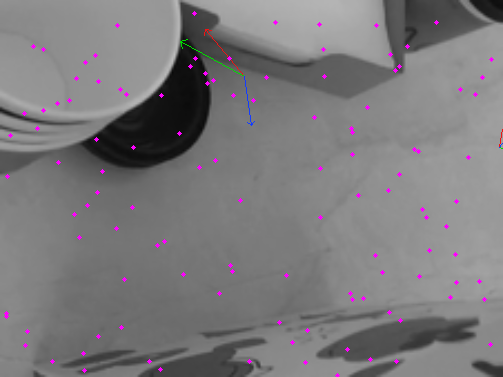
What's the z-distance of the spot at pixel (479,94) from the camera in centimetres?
57
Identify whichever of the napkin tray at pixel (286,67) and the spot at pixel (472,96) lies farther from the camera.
spot at pixel (472,96)
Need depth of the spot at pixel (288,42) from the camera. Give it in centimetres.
41
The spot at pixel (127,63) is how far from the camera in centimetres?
26
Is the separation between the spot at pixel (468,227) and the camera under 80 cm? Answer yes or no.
Yes.
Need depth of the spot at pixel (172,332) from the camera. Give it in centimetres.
37
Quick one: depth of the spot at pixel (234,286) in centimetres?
40
